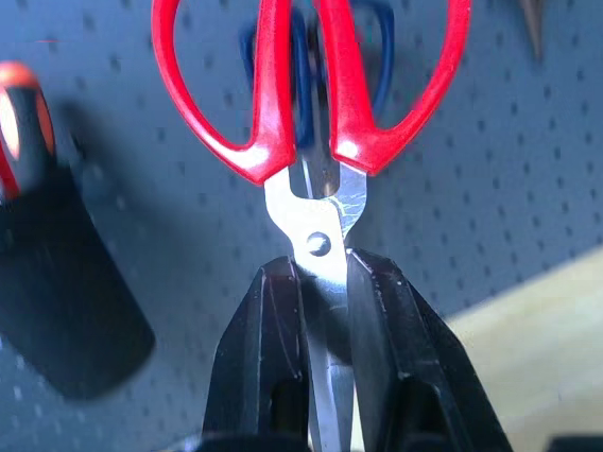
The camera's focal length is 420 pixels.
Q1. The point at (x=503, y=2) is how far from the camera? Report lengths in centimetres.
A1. 25.3

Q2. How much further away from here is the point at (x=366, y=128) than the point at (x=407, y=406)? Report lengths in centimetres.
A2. 3.0

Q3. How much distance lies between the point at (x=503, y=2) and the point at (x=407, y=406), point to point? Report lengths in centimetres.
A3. 26.8

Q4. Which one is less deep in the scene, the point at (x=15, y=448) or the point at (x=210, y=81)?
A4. point at (x=210, y=81)

